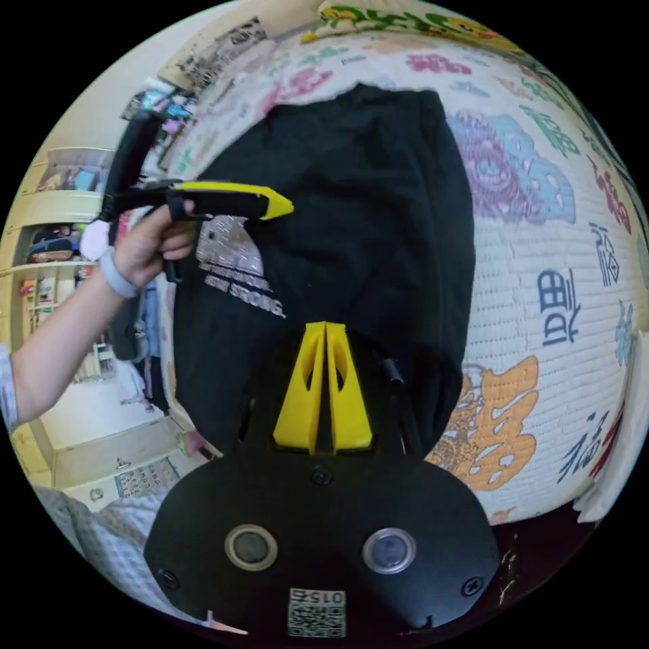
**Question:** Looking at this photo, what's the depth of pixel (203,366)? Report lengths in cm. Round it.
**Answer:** I'd estimate 29 cm.

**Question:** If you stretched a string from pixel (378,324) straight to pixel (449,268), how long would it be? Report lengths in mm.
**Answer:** It comes to 69 mm.

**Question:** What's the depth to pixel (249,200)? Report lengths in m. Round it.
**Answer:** Roughly 0.15 m.

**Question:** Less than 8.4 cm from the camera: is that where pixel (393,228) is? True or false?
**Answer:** False

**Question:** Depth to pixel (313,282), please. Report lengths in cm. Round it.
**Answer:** I'd say 17 cm.

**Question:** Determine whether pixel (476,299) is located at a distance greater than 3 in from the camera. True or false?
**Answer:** True

